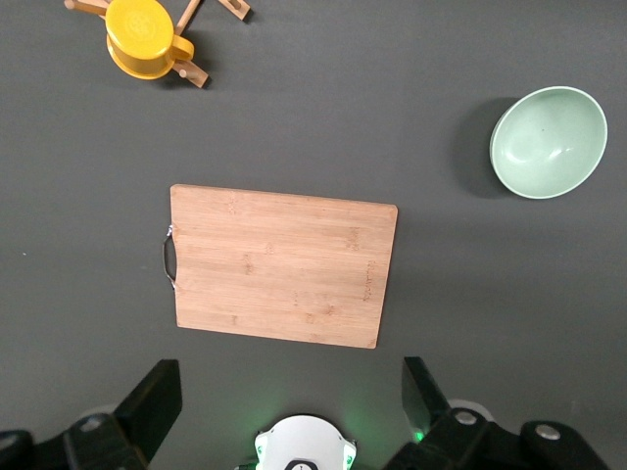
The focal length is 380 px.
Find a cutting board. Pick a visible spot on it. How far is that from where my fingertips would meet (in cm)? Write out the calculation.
Where the fingertips would meet: at (292, 382), depth ≈ 16.4 cm
Cutting board: at (284, 266), depth ≈ 58.4 cm
Forward = object depth − fingertip depth = 58.4 − 16.4 = 42.0 cm
Right of the fingertips ≈ -3.8 cm
Down from the fingertips ≈ -2.0 cm
Distance = √(forward² + right² + down²) = √(42.0² + (-3.8)² + (-2.0)²) = 42.2 cm
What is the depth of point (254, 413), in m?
0.693
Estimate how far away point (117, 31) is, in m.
0.400
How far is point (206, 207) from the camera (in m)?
0.562
